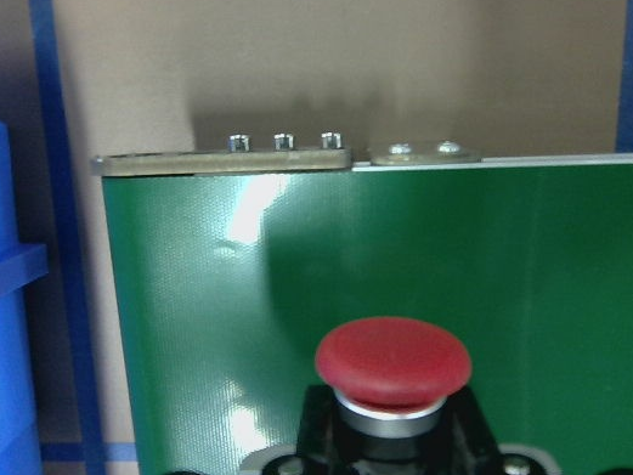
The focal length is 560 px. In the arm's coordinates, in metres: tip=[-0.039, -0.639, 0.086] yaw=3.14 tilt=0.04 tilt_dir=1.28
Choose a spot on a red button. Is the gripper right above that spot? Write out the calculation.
Red button: at (391, 363)
Going straight down, the gripper lands at: (396, 419)
Error right in the image ≈ -0.002 m
Error up in the image ≈ 0.023 m
Image right, in the arm's axes = (cos(yaw), sin(yaw)) = (cos(3.14), sin(3.14)) = (-1.000, 0.002)
Image up, in the arm's axes = (-sin(yaw), cos(yaw)) = (-0.002, -1.000)
Move = error right · image right + error up · image up = -0.002 · (-1.000, 0.002) + 0.023 · (-0.002, -1.000) = (0.002, -0.023) m
Goal = tip + move = (-0.039, -0.639) + (0.002, -0.023) = (-0.037, -0.662) m
Distance to move = √(0.002² + (-0.023)²) = 0.023 m
Lined up (within 0.02 m)? 0.023 ≥ 0.02, so no
